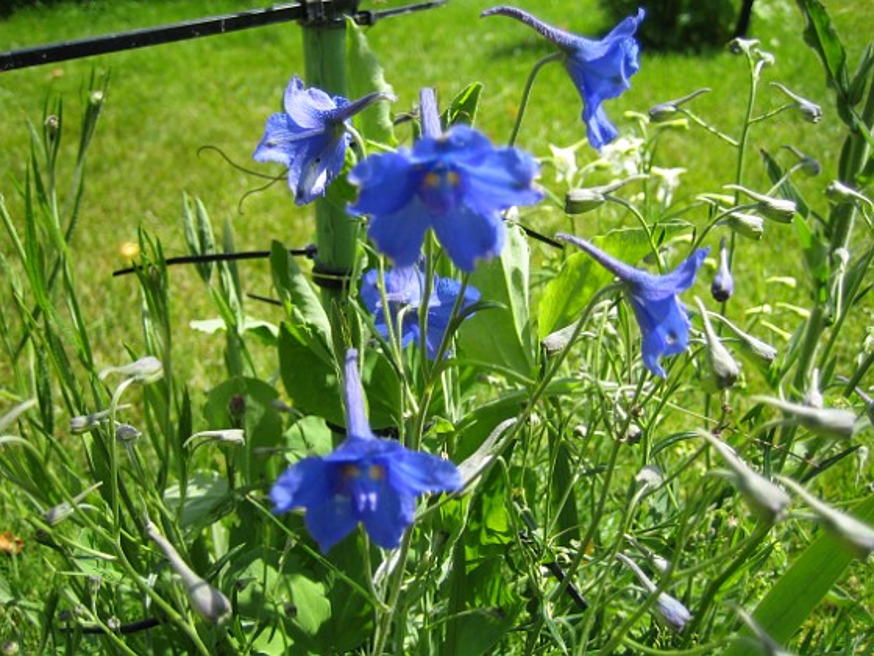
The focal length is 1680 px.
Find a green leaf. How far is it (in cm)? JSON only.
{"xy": [508, 319], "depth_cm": 45.1}
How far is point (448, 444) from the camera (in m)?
0.429
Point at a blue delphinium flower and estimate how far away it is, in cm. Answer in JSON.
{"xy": [361, 480], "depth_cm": 33.0}
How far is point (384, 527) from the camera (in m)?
0.331
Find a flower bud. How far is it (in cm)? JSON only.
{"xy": [194, 583], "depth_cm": 34.1}
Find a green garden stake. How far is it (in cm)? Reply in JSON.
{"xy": [331, 203], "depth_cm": 47.1}
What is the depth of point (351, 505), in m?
0.332
